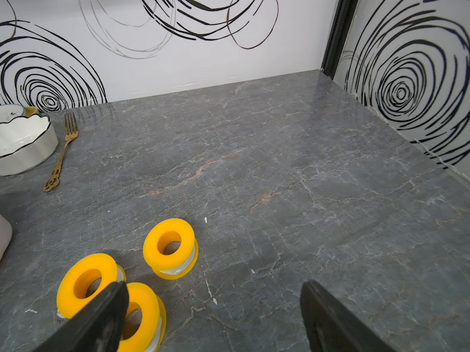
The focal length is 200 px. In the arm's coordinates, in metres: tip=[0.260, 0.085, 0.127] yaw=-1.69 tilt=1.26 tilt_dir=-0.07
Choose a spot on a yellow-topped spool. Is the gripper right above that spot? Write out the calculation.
Yellow-topped spool: pixel (170, 266)
Spot straight below the gripper: (235, 339)
Gap right in the picture ≈ -0.059 m
Gap up in the picture ≈ 0.052 m
Picture right, in the arm's axes = (cos(yaw), sin(yaw)) = (cos(-1.69), sin(-1.69)) = (-0.119, -0.993)
Picture up, in the arm's axes = (-sin(yaw), cos(yaw)) = (0.993, -0.119)
Move = gap right × picture right + gap up × picture up = -0.059 × (-0.119, -0.993) + 0.052 × (0.993, -0.119) = (0.059, 0.052) m
Target = tip + move = (0.260, 0.085) + (0.059, 0.052) = (0.319, 0.137) m
Distance to move = √(0.059² + 0.052²) = 0.079 m
Lined up (within 0.02 m)? 0.079 ≥ 0.02, so no
